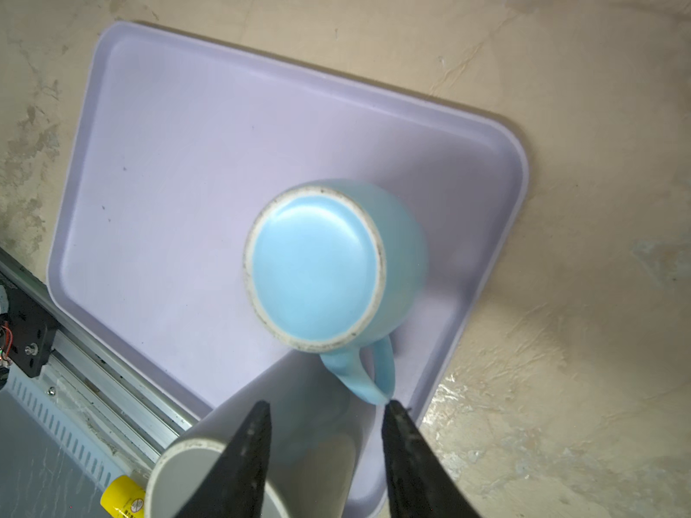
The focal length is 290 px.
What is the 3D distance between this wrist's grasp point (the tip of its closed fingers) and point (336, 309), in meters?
0.034

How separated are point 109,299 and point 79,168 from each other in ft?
0.419

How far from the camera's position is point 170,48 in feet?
0.806

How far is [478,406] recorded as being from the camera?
7.53 inches

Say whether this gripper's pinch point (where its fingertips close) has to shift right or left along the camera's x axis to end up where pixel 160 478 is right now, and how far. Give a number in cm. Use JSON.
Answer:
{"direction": "left", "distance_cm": 6.9}

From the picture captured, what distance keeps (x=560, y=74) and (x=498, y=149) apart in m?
0.050

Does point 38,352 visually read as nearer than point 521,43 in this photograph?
No

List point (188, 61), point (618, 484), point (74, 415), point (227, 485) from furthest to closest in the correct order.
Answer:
point (74, 415)
point (188, 61)
point (618, 484)
point (227, 485)

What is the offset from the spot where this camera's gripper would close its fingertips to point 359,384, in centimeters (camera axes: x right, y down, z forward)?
(1.3, 0.3, 3.6)

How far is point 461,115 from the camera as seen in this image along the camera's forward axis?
0.176m

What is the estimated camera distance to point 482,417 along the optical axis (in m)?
0.191

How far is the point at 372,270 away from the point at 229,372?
0.648 feet

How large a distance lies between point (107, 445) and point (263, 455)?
32.2 cm

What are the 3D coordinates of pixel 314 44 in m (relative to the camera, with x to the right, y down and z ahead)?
(-0.024, -0.149, 0.214)

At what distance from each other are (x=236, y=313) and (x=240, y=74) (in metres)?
0.182

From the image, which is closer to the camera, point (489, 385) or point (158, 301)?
point (489, 385)

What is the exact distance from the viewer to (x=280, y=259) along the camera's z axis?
0.360 ft

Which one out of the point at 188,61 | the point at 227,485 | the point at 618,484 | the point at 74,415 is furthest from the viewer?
the point at 74,415

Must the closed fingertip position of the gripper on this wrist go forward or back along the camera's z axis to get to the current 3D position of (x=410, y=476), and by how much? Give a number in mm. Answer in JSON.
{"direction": "back", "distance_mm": 26}

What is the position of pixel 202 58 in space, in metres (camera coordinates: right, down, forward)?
(-0.121, -0.158, 0.237)

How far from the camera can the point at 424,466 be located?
6.9 centimetres

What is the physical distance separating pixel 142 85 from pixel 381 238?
11.54 inches

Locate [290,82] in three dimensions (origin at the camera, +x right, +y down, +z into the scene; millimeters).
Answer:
(-42, -124, 215)

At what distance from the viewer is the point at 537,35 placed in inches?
6.93

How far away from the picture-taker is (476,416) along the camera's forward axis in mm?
191

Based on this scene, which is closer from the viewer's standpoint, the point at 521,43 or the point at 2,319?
the point at 521,43

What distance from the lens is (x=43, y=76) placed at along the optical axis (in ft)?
0.987
